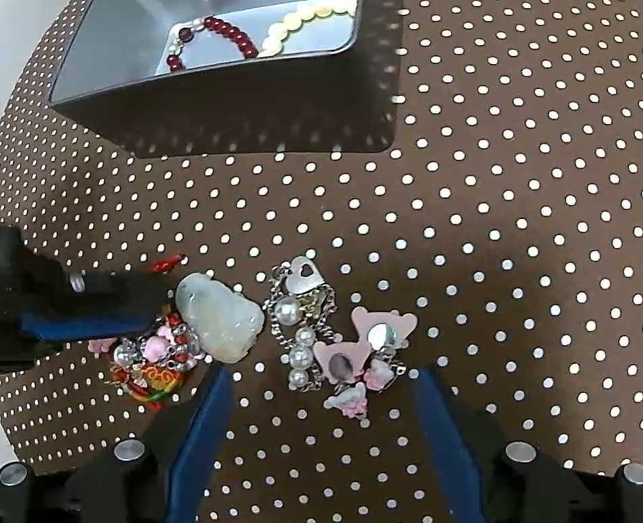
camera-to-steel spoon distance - not found
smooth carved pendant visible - 1
